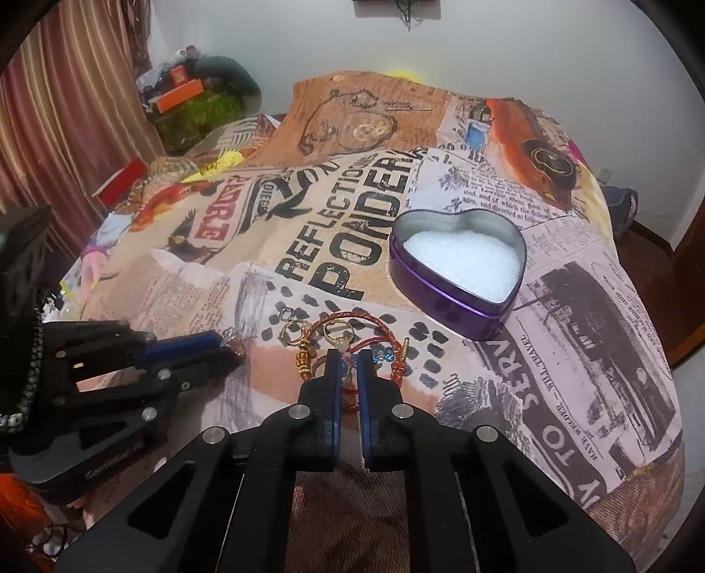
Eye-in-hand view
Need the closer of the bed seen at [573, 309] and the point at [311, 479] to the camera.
the point at [311, 479]
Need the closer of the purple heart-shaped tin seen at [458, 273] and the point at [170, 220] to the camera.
the purple heart-shaped tin seen at [458, 273]
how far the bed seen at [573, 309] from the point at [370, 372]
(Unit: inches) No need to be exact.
6 inches
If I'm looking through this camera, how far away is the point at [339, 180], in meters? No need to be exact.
0.26 meters
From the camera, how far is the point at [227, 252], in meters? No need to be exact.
0.25 meters
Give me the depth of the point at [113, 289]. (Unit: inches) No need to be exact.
9 inches
